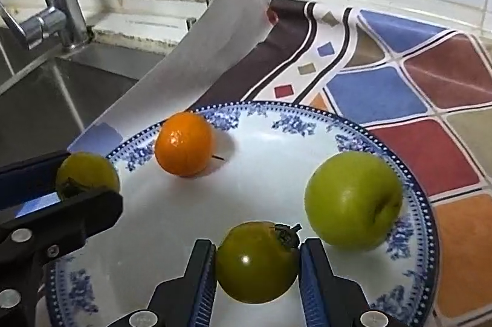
With focus locked on the green apple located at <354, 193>, does the tap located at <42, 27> sit in front of the focus or behind the focus?
behind the focus
Which of the small orange located at <186, 139> or the tap could the wrist camera touch with a longer straight move?
the tap
Would rotating the camera to the left push the tap further from the centre of view?
no
In a coordinate system for this image where y increases upward, would the tap get a higher y value than the green apple?
yes
With a horizontal ruler's zero at the left edge of the photo, which has the larger reading, the green apple or the tap?
the green apple
Would moving the green apple leftward in the camera view bring it horizontally closer to the small orange located at <186, 139>?
yes
